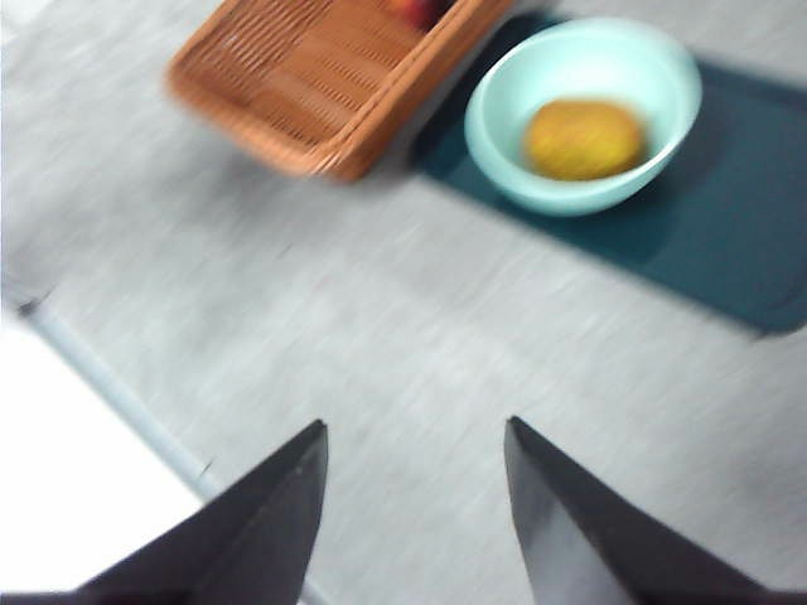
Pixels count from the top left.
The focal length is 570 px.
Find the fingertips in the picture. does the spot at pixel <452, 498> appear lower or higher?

In the picture, the spot at pixel <452, 498> appears lower than the fingertips.

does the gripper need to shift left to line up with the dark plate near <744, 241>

no

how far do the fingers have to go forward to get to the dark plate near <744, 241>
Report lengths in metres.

Approximately 0.206 metres.

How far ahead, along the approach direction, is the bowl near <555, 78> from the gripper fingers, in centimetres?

Around 28.9 centimetres forward.

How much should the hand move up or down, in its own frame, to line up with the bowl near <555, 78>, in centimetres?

Move 7.3 centimetres up.

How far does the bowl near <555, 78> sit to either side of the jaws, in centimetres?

9.1 centimetres to the right or so.

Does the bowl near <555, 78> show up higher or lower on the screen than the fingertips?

The bowl near <555, 78> is higher in the image.

